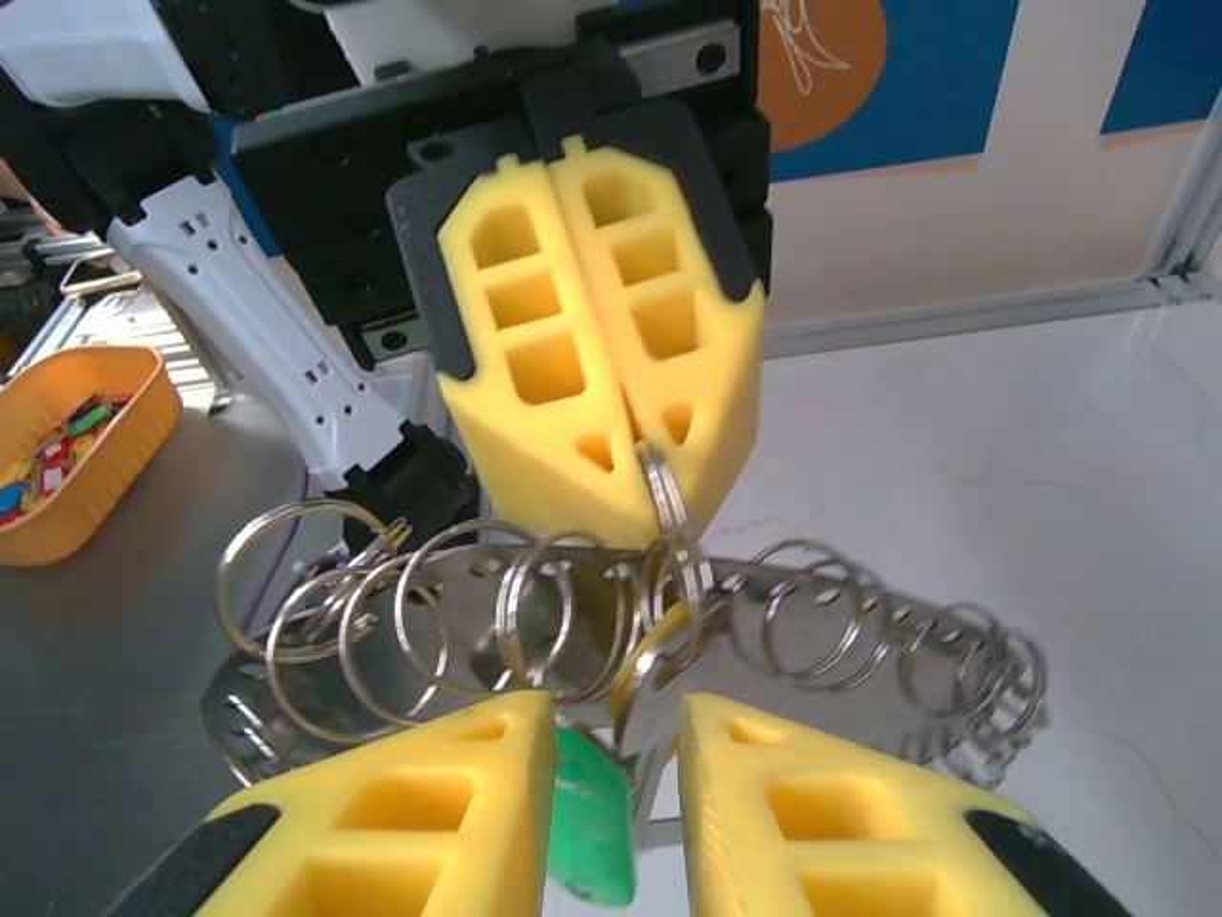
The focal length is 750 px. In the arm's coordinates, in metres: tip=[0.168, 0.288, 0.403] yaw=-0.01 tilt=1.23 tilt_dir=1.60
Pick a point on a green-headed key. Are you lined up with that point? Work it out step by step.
Green-headed key: at (596, 822)
Going straight down, the gripper lands at: (628, 774)
Error right in the image ~ -0.007 m
Error up in the image ~ -0.002 m
Image right, in the arm's axes = (cos(yaw), sin(yaw)) = (cos(-0.01), sin(-0.01)) = (1.000, -0.010)
Image up, in the arm's axes = (-sin(yaw), cos(yaw)) = (0.010, 1.000)
Move = error right * image right + error up * image up = -0.007 * (1.000, -0.010) + (-0.002) * (0.010, 1.000) = (-0.007, -0.002) m
Target = tip + move = (0.168, 0.288) + (-0.007, -0.002) = (0.161, 0.286) m
Distance to move = sqrt((-0.007)**2 + (-0.002)**2) = 0.007 m
Lined up (within 0.02 m)? 0.007 < 0.02, so yes
